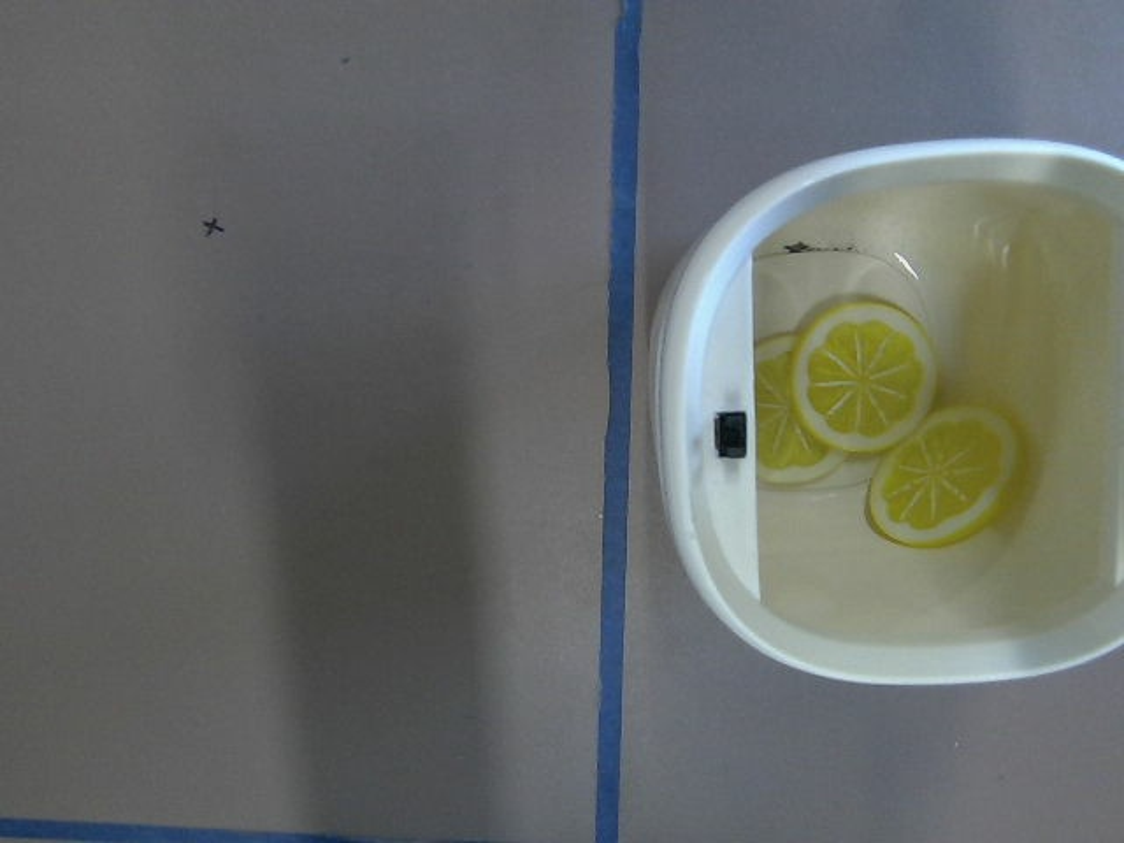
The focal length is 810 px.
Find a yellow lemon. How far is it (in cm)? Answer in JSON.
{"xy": [938, 487], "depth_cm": 30.2}
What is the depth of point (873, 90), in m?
0.311
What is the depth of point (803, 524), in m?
0.332
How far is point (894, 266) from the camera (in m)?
0.315
